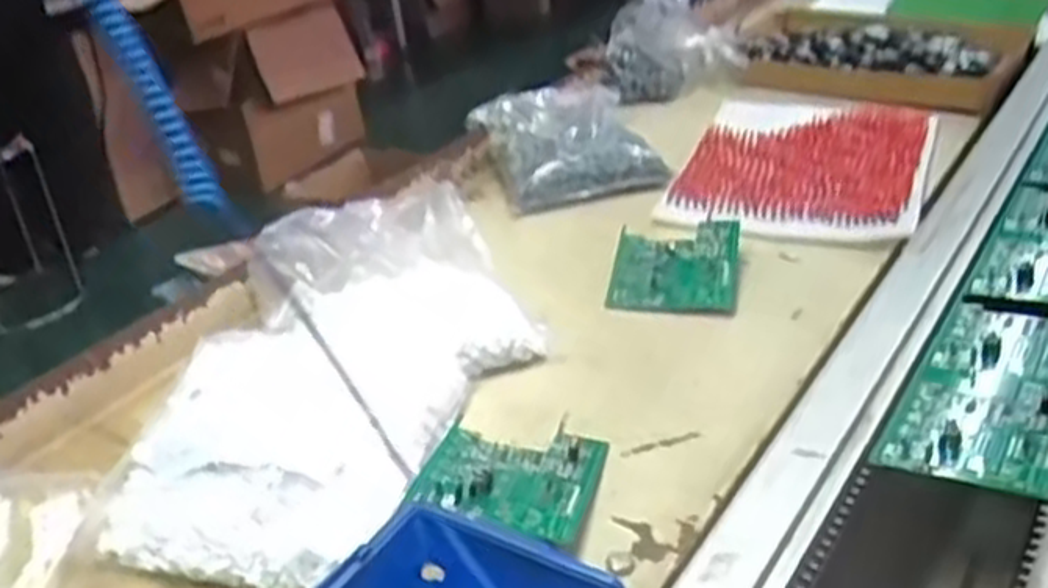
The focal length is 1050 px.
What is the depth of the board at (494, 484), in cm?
61.3
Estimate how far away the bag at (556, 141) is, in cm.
103.9
